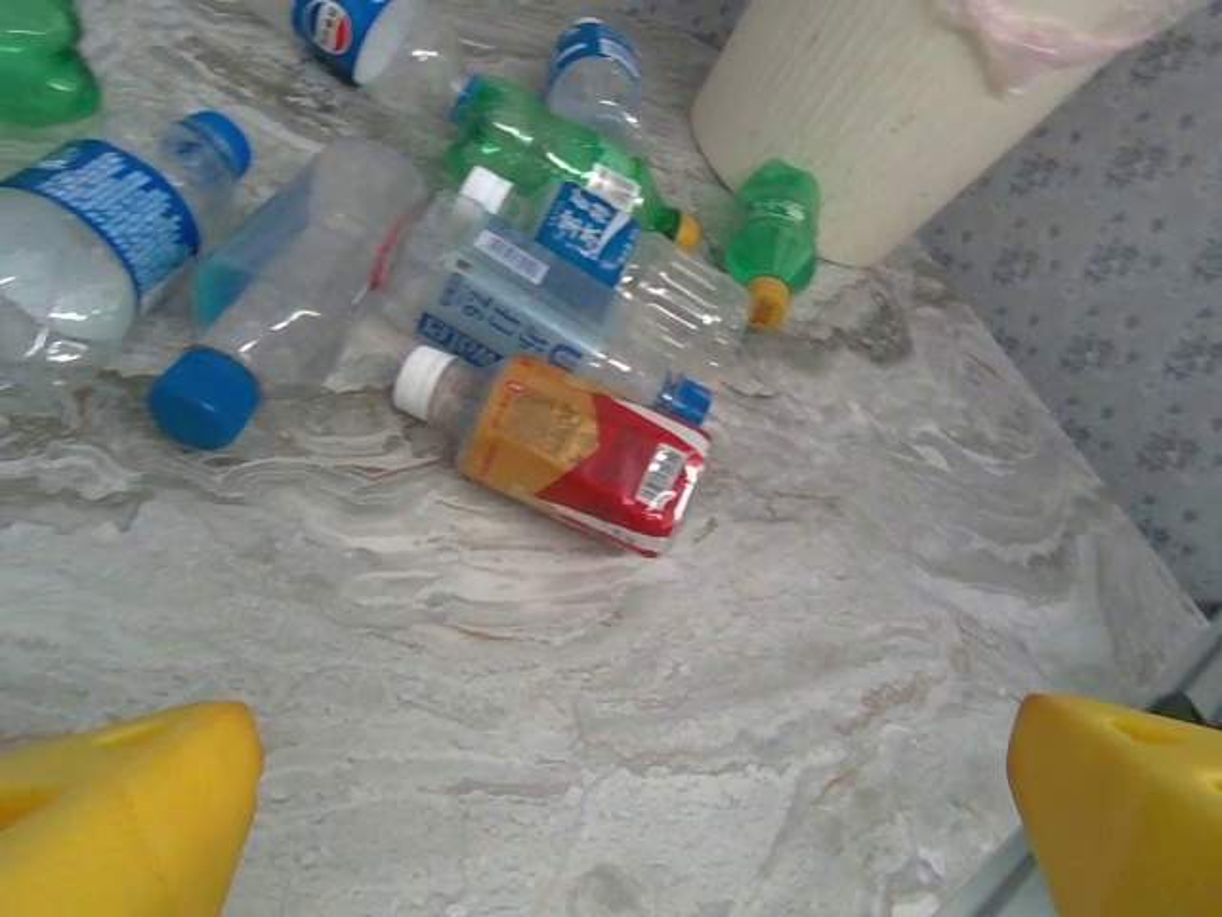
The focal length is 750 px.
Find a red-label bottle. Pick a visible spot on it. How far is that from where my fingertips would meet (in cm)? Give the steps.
Where the fingertips would meet: pixel (630, 741), depth ≈ 9.3 cm
Red-label bottle: pixel (581, 444), depth ≈ 29.6 cm
Forward = object depth − fingertip depth = 29.6 − 9.3 = 20.3 cm
Right of the fingertips ≈ -1.7 cm
Down from the fingertips ≈ -4.1 cm
Distance = √(forward² + right² + down²) = √(20.3² + (-1.7)² + (-4.1)²) = 20.8 cm
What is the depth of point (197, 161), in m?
0.29
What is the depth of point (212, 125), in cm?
31.3
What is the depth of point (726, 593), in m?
0.37
